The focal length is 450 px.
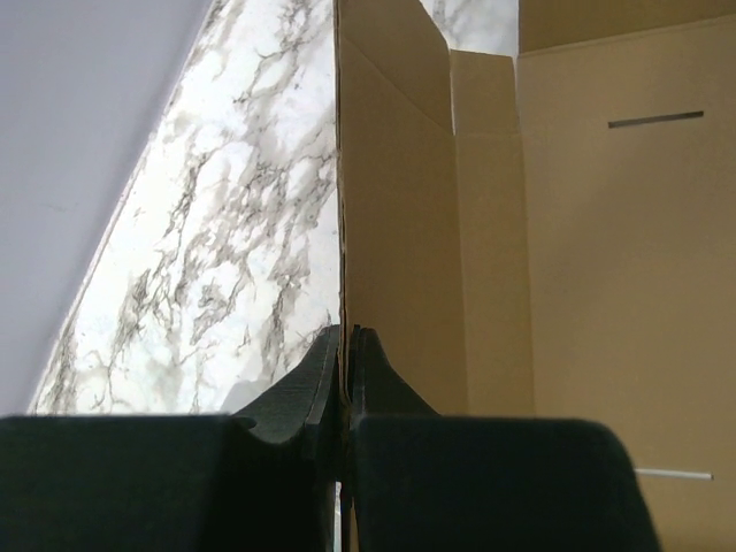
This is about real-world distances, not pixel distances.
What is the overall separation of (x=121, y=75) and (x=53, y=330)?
31.4 cm

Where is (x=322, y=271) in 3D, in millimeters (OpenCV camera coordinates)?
(-47, -9, 428)

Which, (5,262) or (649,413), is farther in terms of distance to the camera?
(5,262)

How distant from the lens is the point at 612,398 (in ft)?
1.071

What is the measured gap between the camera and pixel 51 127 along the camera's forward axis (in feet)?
1.399

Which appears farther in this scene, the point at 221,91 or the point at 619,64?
the point at 221,91

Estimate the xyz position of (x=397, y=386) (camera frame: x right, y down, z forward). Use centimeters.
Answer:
(0.5, 2.2, 9.3)

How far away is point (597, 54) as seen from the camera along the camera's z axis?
1.103ft

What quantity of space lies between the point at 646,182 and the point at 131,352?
52.9 cm

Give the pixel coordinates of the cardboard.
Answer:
[401, 230]

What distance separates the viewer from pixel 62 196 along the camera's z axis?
470 millimetres

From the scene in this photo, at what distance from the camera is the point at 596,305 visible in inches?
13.00

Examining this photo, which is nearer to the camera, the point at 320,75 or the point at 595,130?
the point at 595,130

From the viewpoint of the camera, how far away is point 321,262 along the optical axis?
0.429 m

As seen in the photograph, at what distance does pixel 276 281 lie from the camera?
0.445m

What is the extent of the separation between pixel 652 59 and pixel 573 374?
24.0 cm

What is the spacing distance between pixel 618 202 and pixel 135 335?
1.628ft

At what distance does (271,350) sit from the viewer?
445mm
